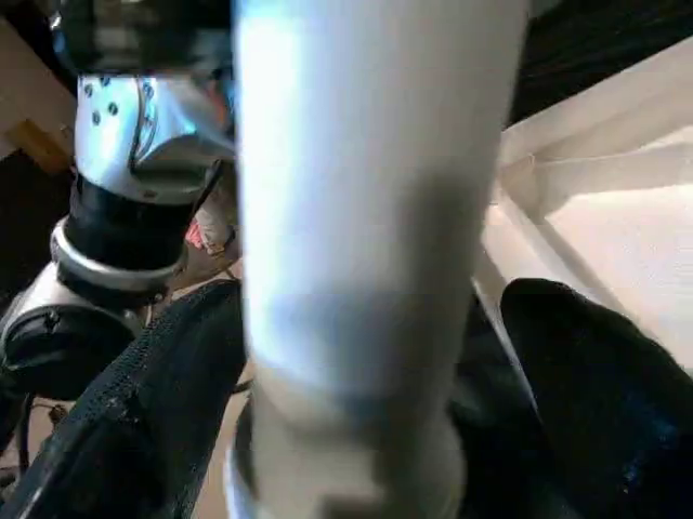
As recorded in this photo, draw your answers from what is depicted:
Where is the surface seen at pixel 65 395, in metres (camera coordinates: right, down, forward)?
(-0.142, 0.067, 0.213)

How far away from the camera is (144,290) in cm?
20.8

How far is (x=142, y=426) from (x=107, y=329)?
0.553ft

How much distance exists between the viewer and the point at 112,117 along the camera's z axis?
0.164m

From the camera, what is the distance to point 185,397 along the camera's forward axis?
2.68 inches

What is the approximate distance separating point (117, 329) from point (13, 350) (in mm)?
48

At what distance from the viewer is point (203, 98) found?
15.6cm

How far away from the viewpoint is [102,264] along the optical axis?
196mm

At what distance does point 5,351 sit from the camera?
0.203 meters

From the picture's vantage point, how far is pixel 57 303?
200 mm

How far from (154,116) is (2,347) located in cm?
14.0

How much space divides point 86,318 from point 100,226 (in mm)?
47

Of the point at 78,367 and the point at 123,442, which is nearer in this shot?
the point at 123,442

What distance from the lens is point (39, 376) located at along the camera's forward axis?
0.205 meters

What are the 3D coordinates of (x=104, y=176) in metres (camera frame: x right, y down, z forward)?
(-0.100, -0.036, 0.174)
